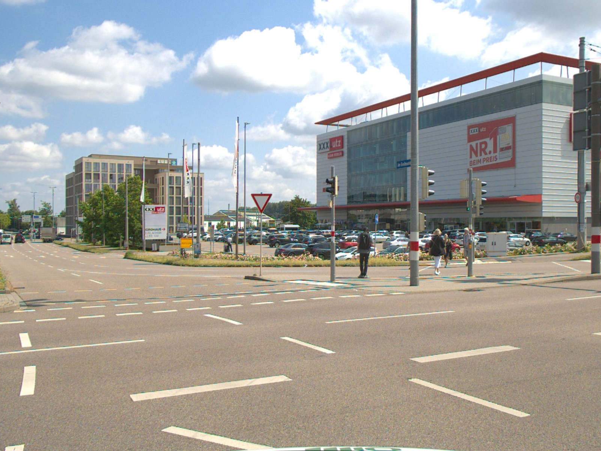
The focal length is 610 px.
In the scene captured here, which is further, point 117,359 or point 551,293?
point 551,293

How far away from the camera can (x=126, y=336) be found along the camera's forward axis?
31.2ft

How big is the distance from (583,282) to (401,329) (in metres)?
9.04

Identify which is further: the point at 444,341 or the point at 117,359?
the point at 444,341

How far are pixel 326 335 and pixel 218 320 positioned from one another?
105 inches

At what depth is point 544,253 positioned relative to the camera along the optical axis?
111 feet

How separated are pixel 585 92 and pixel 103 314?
1603 cm

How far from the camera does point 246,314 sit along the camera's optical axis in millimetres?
11482

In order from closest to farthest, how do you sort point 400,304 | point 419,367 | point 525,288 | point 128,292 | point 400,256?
point 419,367 → point 400,304 → point 525,288 → point 128,292 → point 400,256

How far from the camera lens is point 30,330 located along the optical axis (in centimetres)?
1038

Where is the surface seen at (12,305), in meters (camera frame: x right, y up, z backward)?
(-6.36, -1.69, -13.67)

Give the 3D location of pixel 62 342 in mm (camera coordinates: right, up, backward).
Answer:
(-3482, -1642, -9027)

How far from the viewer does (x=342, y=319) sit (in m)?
10.2

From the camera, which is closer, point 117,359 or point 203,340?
point 117,359

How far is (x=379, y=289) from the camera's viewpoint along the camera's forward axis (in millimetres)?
15325

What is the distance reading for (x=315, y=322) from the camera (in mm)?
10075

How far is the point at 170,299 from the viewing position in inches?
590

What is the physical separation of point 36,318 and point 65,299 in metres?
3.91

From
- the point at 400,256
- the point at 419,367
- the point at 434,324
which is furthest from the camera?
the point at 400,256

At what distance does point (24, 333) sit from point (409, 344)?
20.8ft

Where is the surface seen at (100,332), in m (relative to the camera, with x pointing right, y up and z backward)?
(-3.25, -1.66, -10.00)

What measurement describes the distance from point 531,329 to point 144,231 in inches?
2804

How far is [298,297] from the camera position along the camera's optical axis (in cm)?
1417
